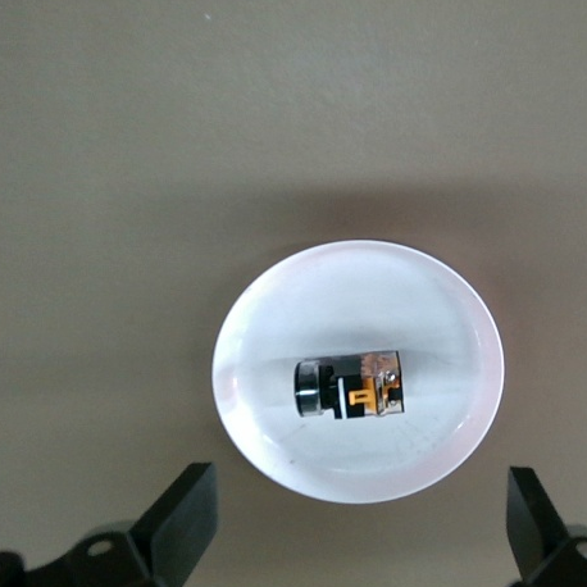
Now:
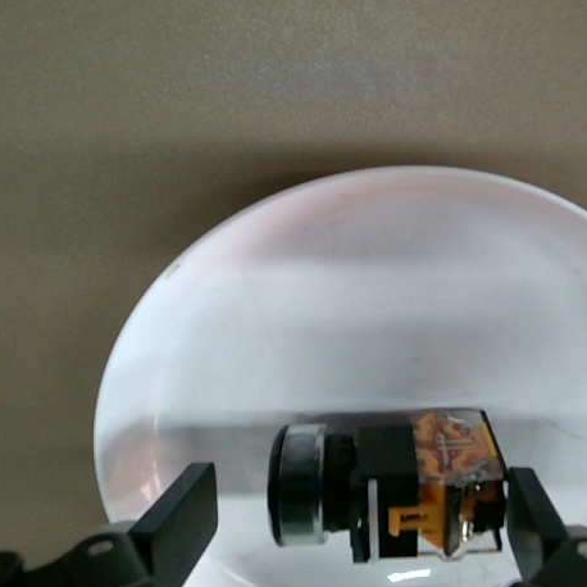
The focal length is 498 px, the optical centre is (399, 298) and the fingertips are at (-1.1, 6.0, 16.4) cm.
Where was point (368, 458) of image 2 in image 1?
[339, 370]
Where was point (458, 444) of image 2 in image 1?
[382, 364]
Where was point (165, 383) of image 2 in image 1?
[242, 345]
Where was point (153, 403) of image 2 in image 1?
[236, 355]
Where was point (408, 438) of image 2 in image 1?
[358, 363]
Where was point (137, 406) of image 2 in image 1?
[230, 357]
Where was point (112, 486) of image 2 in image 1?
[220, 395]
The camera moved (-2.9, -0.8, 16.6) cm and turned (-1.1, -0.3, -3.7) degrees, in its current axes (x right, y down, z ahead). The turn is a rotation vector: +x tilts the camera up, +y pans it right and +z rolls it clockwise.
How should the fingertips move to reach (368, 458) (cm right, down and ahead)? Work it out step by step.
Match in image 1: (339, 370)
Lens distortion: small
Without the rotation = (339, 370) rotated by (1.1, 0.3, 3.7) degrees = (338, 356)
Disparity in y = 356 - 458 = -102 px
Pixels from centre = 356 - 298 = 58 px
Depth = (focal length × move down - pixels from centre × move ahead) / disparity = (498 × (-0.8) - 58 × 16.6) / (-102) = (-398.4 - 962.8) / (-102) = -1361.2 / (-102) = 13.3 cm
Right of the camera = (x - centre x) × depth / focal length = (368 - 399) × 13.3 / 498 = -0.8 cm
Down from the camera = (y - centre y) × depth / focal length = (458 - 298) × 13.3 / 498 = 4.3 cm
From the fingertips = (right, down, depth) - fingertips = (-0.8, 4.3, 13.3) - (-1.1, 6.0, 16.4) = (0.3, -1.7, -3.1) cm
Between the fingers? no
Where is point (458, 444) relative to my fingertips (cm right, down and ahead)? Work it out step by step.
Match in image 1: (382, 364)
Lens distortion: small
Without the rotation = (382, 364) rotated by (1.1, 0.3, 3.7) degrees = (381, 353)
Disparity in y = 353 - 444 = -91 px
Pixels from centre = 353 - 298 = 55 px
Depth = (focal length × move down - pixels from centre × move ahead) / disparity = (498 × (-0.8) - 55 × 16.6) / (-91) = (-398.4 - 913) / (-91) = -1311.4 / (-91) = 14.4 cm
Right of the camera = (x - centre x) × depth / focal length = (458 - 399) × 14.4 / 498 = 1.7 cm
Down from the camera = (y - centre y) × depth / focal length = (444 - 298) × 14.4 / 498 = 4.2 cm
From the fingertips = (right, down, depth) - fingertips = (1.7, 4.2, 14.4) - (-1.1, 6.0, 16.4) = (2.8, -1.8, -2.0) cm
Between the fingers? no
